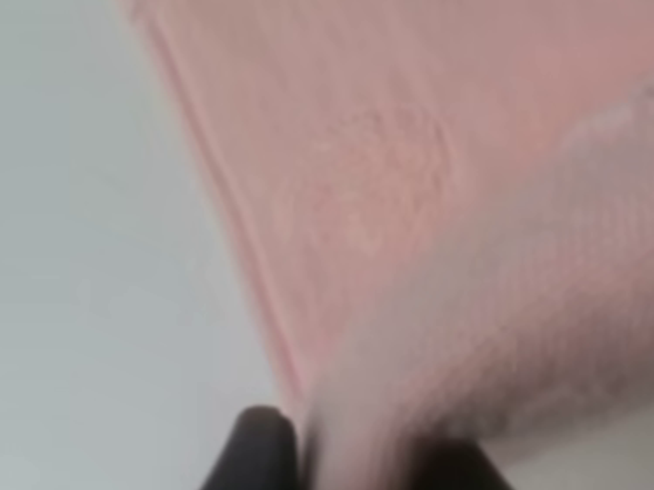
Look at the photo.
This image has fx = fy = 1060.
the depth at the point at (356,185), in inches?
7.4in

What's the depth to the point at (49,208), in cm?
19.3cm

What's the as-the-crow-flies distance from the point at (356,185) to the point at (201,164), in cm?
2.9cm

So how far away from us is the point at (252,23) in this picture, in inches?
7.7in

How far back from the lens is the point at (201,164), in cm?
19.2cm

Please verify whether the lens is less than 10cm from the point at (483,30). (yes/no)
no

